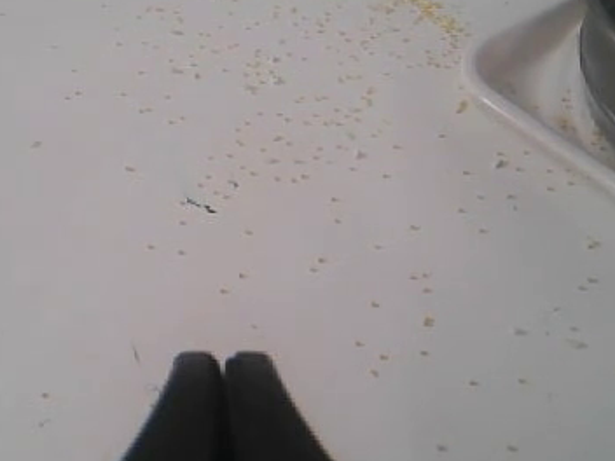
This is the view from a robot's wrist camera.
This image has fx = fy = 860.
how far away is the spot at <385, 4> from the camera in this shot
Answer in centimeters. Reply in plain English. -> In this image, the depth of the spot at <385, 4> is roughly 41.1 centimeters.
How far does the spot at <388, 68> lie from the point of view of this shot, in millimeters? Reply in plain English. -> The z-distance from the camera to the spot at <388, 68> is 377 millimeters.
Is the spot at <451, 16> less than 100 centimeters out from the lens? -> yes
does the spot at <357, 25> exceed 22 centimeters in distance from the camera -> yes
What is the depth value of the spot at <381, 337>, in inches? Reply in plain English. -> The spot at <381, 337> has a depth from the camera of 11.1 inches.
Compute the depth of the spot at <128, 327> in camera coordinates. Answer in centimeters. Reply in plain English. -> Relative to the camera, the spot at <128, 327> sits at a depth of 28.6 centimeters.
